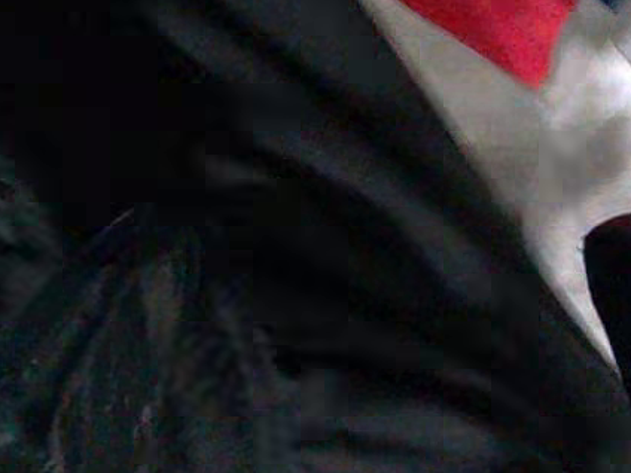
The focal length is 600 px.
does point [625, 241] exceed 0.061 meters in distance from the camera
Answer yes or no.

Yes.

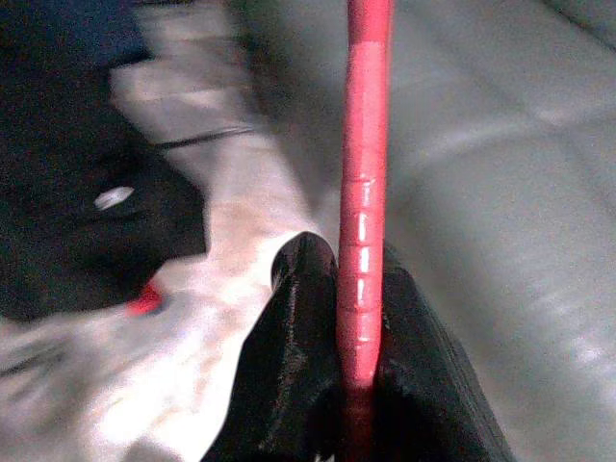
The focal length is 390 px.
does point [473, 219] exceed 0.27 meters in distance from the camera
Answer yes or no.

Yes.

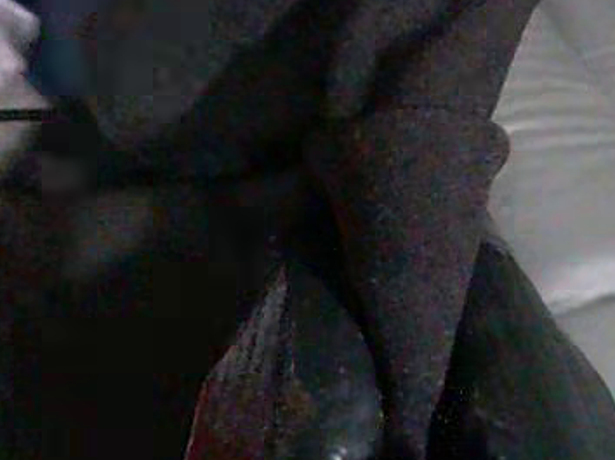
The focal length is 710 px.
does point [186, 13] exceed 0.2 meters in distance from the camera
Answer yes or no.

No.

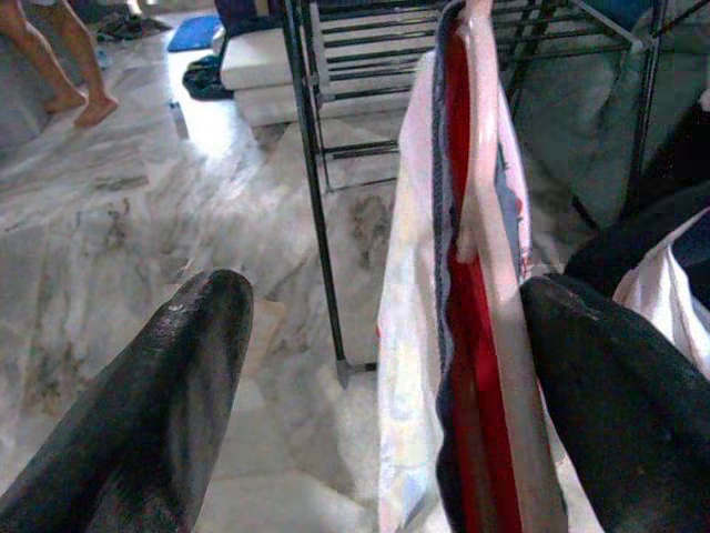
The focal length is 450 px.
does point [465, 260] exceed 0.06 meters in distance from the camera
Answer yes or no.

Yes.

